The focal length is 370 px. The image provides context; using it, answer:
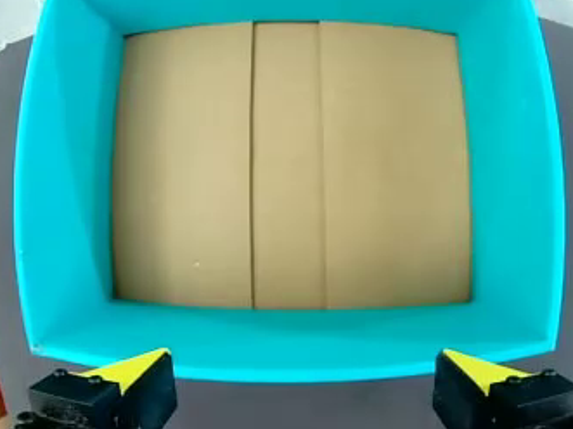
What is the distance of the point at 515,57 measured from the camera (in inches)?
8.77

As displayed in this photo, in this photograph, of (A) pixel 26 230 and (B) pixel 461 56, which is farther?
(B) pixel 461 56

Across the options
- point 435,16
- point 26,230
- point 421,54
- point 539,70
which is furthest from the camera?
point 421,54

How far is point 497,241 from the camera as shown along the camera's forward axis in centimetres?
27.6

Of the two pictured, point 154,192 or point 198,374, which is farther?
point 154,192

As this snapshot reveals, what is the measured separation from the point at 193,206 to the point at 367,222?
16.3 cm

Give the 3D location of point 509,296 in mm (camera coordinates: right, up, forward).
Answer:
(181, -67, 253)

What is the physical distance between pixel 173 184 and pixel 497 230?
0.30m

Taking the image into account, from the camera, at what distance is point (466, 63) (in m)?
0.31

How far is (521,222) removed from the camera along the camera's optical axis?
23.7cm

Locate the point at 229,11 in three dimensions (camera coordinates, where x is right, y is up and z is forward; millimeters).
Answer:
(-57, 196, 313)

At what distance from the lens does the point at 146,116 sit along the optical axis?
0.34 meters

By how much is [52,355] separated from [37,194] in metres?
0.12

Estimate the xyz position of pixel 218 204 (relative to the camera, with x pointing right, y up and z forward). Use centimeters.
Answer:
(-6.3, 0.9, 33.6)

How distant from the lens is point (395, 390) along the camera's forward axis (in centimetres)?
33.3

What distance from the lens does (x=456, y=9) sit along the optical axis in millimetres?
280

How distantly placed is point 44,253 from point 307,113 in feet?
0.85

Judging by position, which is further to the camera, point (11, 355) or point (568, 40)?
point (11, 355)

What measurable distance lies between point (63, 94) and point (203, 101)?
136 millimetres

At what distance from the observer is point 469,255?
32.6 cm

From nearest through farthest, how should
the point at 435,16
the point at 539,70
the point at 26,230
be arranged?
the point at 539,70 < the point at 26,230 < the point at 435,16

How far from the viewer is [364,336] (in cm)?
25.5

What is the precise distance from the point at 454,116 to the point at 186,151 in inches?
10.42
